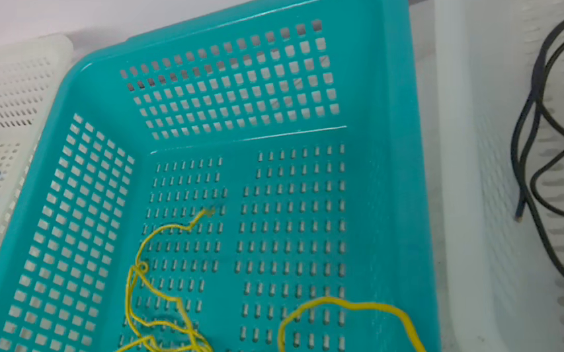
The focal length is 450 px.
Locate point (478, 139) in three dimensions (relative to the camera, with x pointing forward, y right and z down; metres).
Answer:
(0.244, 0.084, -0.016)

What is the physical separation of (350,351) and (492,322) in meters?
0.119

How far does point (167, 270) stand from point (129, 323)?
4.9 cm

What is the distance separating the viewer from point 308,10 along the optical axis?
315 millimetres

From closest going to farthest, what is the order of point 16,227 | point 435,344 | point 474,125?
point 435,344, point 474,125, point 16,227

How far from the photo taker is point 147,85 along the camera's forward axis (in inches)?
14.40

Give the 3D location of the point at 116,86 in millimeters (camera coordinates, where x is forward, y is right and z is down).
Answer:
(368, -143, -74)

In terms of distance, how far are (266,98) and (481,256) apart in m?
0.200

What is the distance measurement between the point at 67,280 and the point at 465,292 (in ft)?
0.836

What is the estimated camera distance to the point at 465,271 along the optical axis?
0.206 meters

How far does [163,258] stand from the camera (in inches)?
14.19

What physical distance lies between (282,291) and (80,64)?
0.780 ft

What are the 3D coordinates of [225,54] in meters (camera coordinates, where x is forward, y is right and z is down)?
(0.342, -0.043, -0.087)

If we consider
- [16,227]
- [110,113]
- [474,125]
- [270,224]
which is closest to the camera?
[474,125]

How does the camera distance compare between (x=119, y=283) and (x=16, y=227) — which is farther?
(x=119, y=283)

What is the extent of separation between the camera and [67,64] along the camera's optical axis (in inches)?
14.40

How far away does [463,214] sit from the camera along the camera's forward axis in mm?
218

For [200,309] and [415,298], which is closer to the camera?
[415,298]

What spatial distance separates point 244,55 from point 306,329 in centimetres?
18.5

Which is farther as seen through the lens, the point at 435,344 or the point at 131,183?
the point at 131,183

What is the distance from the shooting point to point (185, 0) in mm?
425

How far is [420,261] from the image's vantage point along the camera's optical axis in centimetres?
21.1

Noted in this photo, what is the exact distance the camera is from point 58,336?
0.979ft
